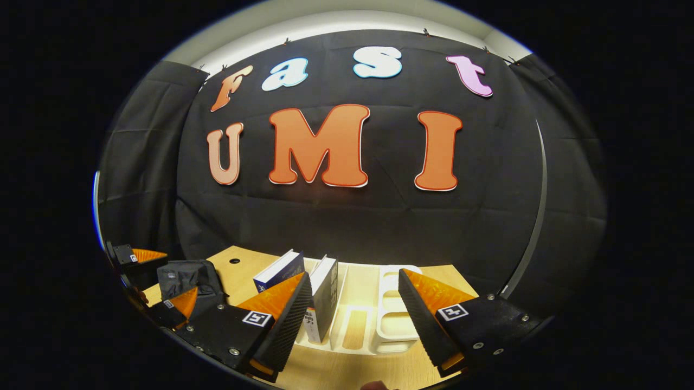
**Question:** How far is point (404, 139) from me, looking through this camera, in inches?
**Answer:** 19.4 inches

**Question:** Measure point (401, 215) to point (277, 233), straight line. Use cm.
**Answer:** 49.7 centimetres

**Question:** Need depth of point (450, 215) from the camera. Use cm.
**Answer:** 54.8 centimetres

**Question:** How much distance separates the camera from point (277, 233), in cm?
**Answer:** 67.6 centimetres

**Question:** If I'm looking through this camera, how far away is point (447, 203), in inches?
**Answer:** 21.1 inches

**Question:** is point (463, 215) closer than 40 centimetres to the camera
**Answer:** no

